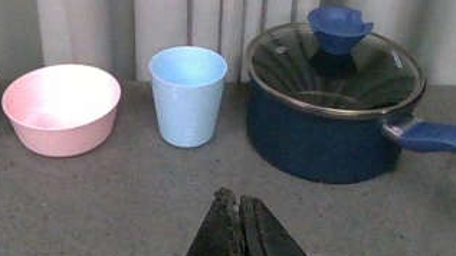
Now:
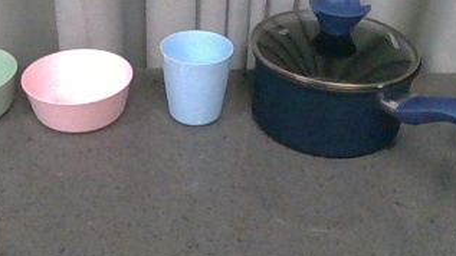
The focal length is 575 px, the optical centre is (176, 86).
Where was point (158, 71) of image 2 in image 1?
[148, 86]
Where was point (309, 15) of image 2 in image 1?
[307, 29]
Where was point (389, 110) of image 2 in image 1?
[392, 136]
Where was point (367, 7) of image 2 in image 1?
[369, 25]
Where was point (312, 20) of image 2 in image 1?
[311, 36]
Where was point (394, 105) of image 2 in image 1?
[398, 132]
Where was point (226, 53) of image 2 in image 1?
[219, 74]
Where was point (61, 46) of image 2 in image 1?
[46, 58]
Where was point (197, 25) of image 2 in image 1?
[189, 36]
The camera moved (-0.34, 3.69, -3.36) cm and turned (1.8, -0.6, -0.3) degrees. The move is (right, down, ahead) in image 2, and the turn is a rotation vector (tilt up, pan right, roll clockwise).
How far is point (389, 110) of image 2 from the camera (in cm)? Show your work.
Same point in image 1: (392, 136)
Lens distortion: small
Without the rotation = (392, 136) rotated by (-1.8, 0.6, 0.3) degrees = (399, 156)
Shift in y = 156 - 110 = 46 px
Pixels from centre = 156 - 86 = 70 px
Depth = (focal length * move down - pixels from centre * move ahead) / shift = (575 * 3.69 - 70 * (-3.36)) / 46 = (2121.75 - (-235.2)) / 46 = 2356.95 / 46 = 51.2 cm
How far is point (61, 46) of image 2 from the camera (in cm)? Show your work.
Same point in image 1: (46, 58)
Lens distortion: small
Without the rotation = (46, 58) rotated by (-1.8, 0.6, 0.3) degrees = (53, 75)
Shift in y = 75 - 46 = 29 px
Pixels from centre = 75 - 86 = -11 px
Depth = (focal length * move down - pixels from centre * move ahead) / shift = (575 * 3.69 - (-11) * (-3.36)) / 29 = (2121.75 - 36.96) / 29 = 2084.79 / 29 = 71.9 cm
